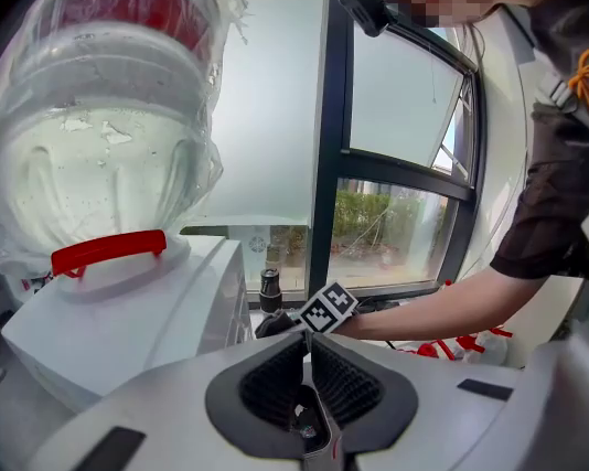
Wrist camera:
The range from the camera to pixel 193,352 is 8.4 centimeters.
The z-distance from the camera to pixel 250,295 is 77.3 centimeters.
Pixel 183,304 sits 12.2 centimeters from the camera.
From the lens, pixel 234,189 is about 64.7 centimeters away.
